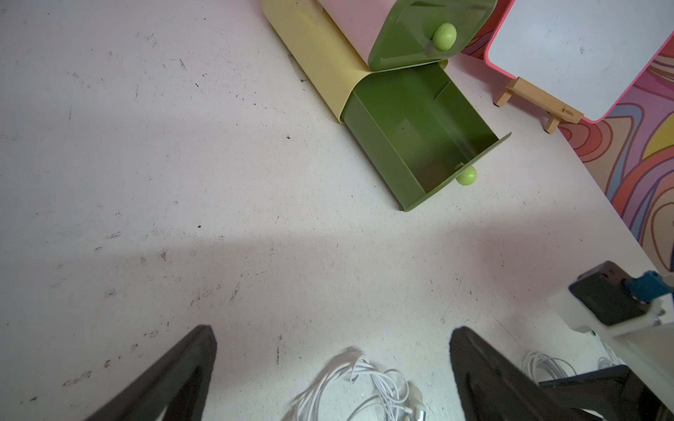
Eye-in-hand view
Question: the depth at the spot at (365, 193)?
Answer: Approximately 271 mm.

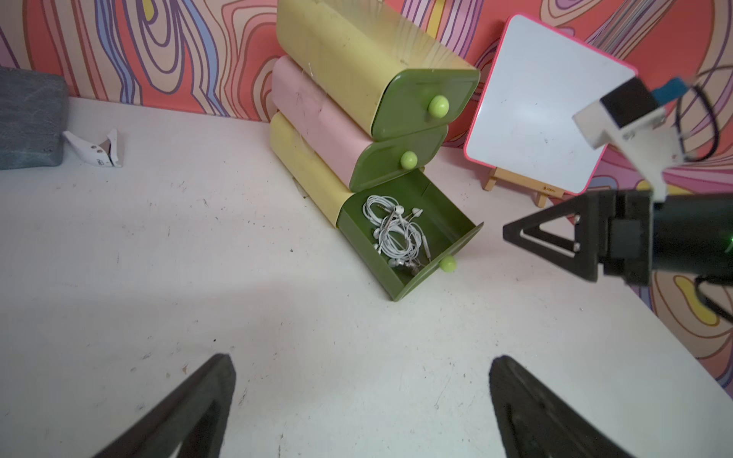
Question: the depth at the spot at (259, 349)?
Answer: Approximately 260 mm.

